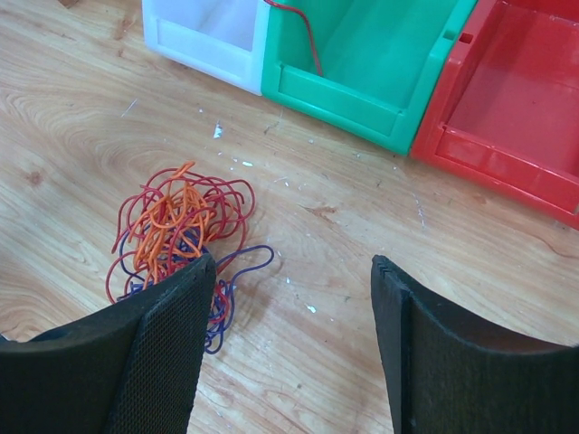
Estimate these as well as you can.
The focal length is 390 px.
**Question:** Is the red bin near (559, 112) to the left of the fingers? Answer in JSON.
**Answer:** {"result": false}

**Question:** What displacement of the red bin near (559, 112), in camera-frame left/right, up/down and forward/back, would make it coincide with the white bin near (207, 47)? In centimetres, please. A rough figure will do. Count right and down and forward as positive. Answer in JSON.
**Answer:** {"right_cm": -26, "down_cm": -6, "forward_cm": 2}

